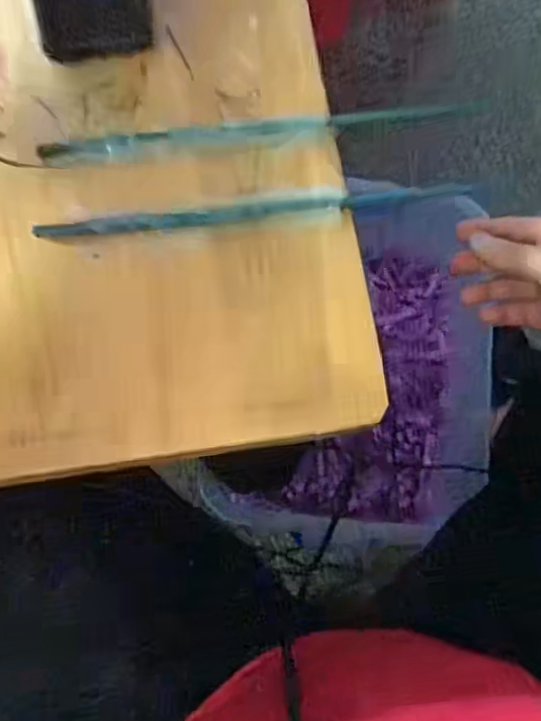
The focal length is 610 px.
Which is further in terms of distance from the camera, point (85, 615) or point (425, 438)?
point (425, 438)

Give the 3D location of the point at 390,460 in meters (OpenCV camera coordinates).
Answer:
(0.166, 0.138, 0.833)

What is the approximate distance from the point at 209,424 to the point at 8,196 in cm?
15.8

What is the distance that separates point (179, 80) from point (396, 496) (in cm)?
64.3

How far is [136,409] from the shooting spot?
0.284m

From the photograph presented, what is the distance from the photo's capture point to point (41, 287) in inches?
11.83

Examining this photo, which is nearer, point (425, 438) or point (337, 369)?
point (337, 369)

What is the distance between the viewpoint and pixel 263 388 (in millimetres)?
289

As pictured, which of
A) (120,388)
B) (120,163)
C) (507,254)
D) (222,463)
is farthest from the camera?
(222,463)

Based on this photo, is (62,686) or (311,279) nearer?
(311,279)

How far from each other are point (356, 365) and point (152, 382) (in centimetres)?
9.7

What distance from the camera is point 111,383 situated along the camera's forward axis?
0.940 ft

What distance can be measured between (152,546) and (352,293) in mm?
283

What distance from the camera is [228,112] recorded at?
1.077 ft

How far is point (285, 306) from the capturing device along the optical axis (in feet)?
0.987

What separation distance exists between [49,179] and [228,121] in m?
0.098

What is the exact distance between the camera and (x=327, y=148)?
0.323 meters

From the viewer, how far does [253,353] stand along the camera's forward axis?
0.293 metres

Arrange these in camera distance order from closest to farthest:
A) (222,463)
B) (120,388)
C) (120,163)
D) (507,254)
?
1. (120,388)
2. (120,163)
3. (507,254)
4. (222,463)

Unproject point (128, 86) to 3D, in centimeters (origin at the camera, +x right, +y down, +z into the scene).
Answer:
(-7.8, -15.0, 33.8)

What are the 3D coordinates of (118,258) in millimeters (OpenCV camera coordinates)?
(-75, -51, 304)

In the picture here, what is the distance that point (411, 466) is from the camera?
843 millimetres

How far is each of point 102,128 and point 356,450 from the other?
23.46 inches
